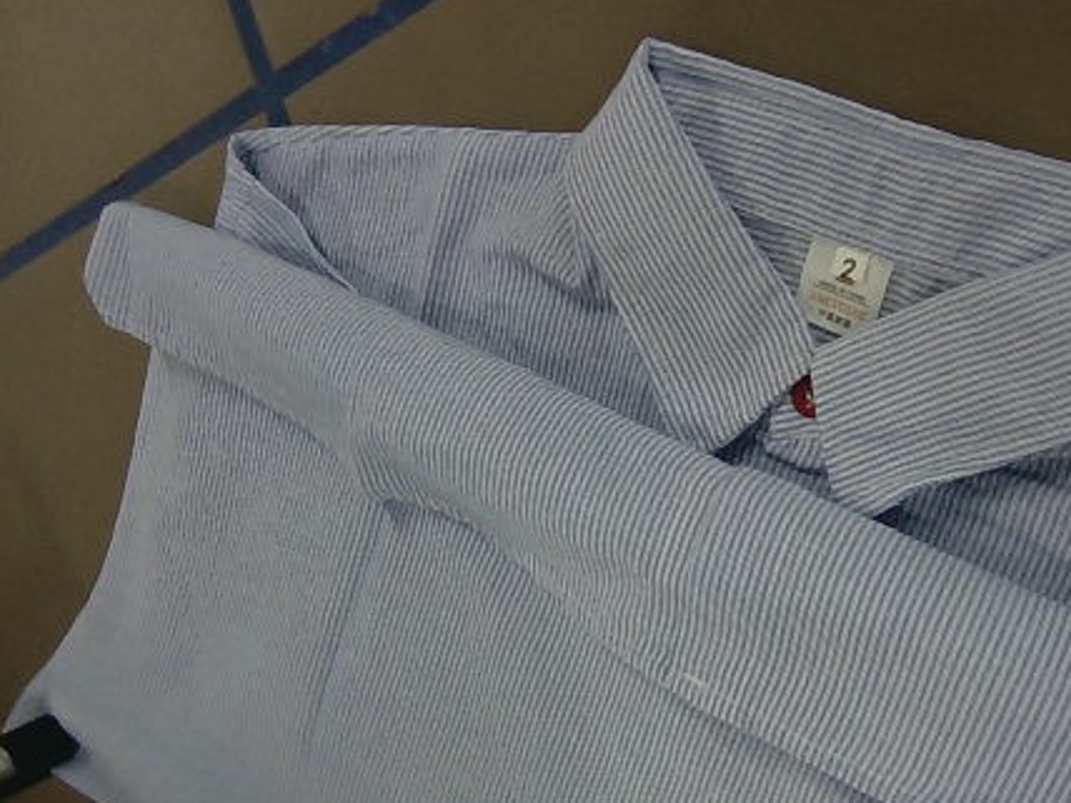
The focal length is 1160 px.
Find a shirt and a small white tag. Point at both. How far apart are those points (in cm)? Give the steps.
Shirt: pixel (979, 736), depth ≈ 28.6 cm
Small white tag: pixel (839, 286), depth ≈ 31.5 cm
Gap in the image plane ≈ 12.1 cm
Depth gap = 31.5 − 28.6 = 2.9 cm
Distance = √(gap in the image plane² + depth gap²) = √(12.1² + 2.9²) = 12.4 cm
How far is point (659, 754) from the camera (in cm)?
35.9
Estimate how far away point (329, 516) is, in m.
0.42
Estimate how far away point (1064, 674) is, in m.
0.28
